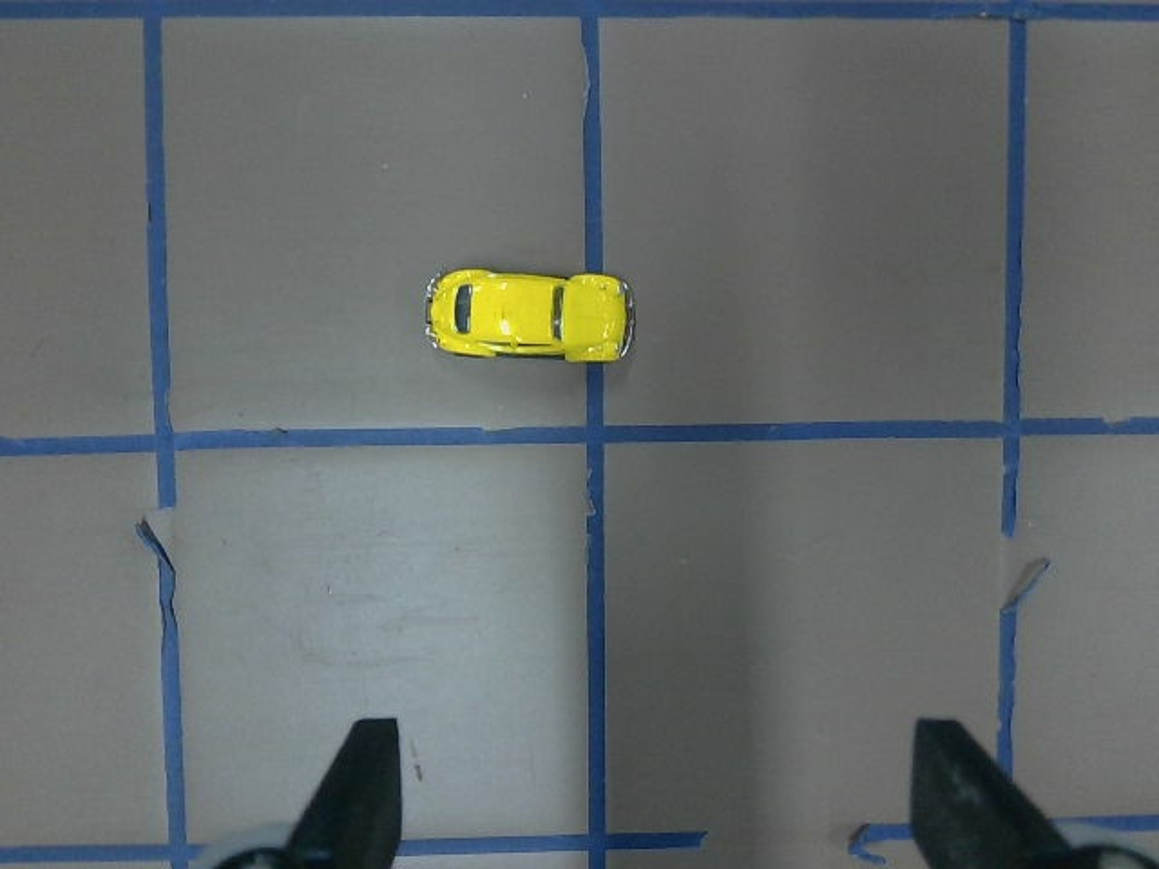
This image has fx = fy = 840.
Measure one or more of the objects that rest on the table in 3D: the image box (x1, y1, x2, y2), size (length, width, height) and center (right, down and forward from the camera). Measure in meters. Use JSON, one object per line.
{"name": "yellow toy car", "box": [426, 270, 634, 362], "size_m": [0.109, 0.045, 0.030], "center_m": [-0.027, -0.063, 0.451]}

